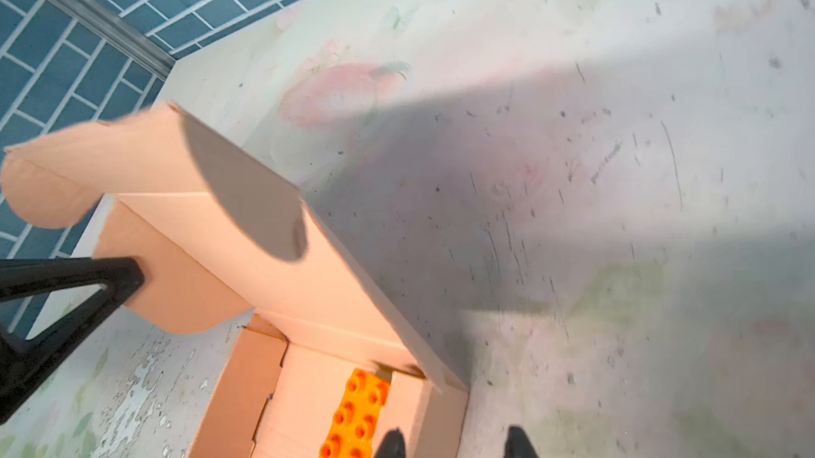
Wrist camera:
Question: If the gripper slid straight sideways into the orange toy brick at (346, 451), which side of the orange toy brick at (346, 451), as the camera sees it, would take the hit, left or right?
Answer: right

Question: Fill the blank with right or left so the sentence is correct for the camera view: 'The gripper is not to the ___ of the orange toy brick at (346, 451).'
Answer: left

